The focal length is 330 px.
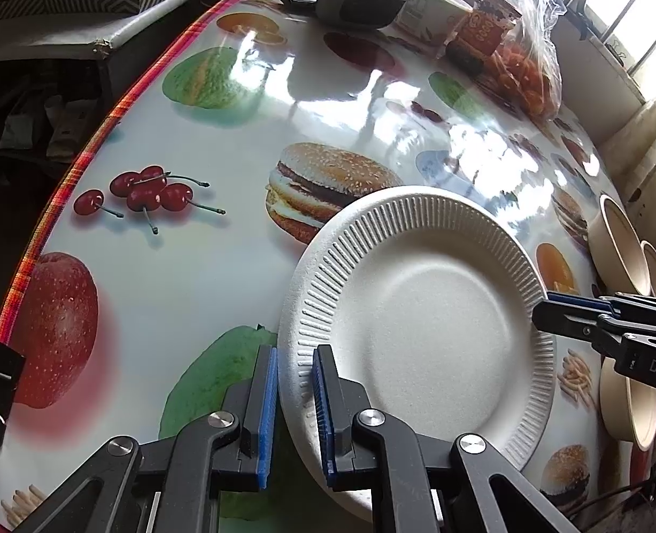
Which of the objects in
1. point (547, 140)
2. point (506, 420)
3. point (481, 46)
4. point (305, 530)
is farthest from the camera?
point (547, 140)

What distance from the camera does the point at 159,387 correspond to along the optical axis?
123 mm

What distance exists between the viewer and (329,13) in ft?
0.966

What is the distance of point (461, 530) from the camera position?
0.052 metres

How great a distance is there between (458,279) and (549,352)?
0.264 ft

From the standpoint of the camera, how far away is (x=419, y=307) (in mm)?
164

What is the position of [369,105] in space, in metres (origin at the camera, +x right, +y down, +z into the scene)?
(0.038, -0.136, 0.255)

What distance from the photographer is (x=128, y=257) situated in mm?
141

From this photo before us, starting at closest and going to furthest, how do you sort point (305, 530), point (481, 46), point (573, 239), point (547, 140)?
1. point (305, 530)
2. point (573, 239)
3. point (481, 46)
4. point (547, 140)

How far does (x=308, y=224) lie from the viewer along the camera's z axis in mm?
183

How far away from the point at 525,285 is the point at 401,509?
17.6 centimetres

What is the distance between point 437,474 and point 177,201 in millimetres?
168

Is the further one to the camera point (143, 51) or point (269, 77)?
point (143, 51)

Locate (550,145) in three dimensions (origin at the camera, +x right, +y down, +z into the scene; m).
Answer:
(0.347, -0.184, 0.396)

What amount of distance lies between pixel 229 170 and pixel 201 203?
1.12 inches

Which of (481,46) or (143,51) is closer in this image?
(143,51)

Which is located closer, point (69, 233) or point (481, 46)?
point (69, 233)

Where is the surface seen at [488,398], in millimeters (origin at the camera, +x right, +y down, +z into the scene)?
(92, 73, 159)

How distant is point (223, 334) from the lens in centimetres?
14.3

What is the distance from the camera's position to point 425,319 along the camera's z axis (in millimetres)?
162

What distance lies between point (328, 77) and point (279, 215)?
160 mm

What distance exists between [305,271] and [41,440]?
0.487ft

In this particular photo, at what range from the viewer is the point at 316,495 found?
0.124m
